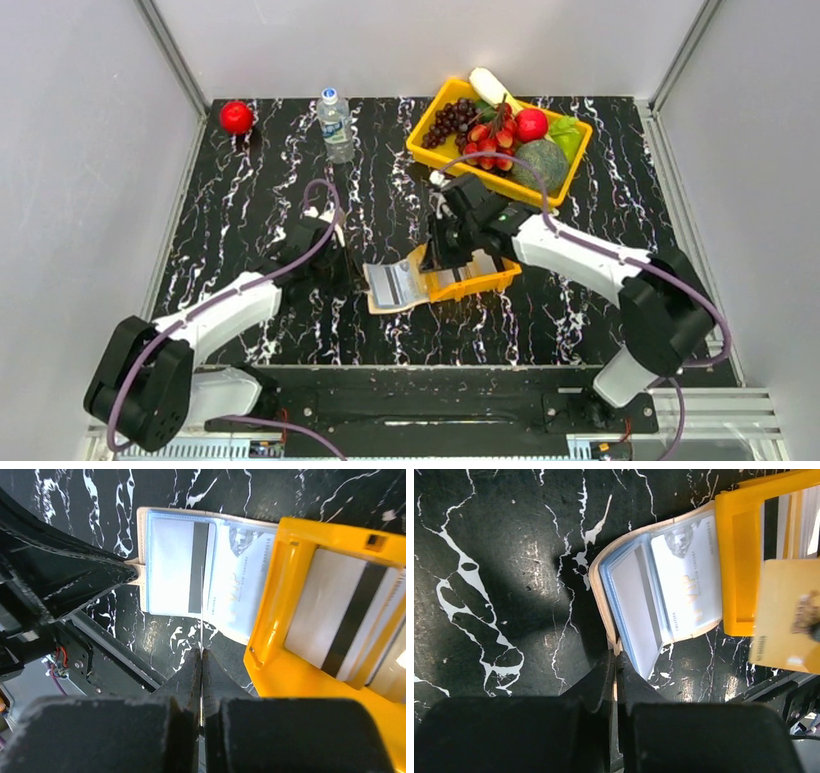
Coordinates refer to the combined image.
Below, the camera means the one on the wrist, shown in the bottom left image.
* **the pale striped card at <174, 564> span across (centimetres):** 5.4
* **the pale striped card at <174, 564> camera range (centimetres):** 23.1
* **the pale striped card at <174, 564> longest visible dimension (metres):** 0.094
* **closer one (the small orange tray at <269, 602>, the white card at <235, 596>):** small orange tray
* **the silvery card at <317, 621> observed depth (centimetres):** 18.7
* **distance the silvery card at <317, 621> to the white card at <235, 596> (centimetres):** 6.9
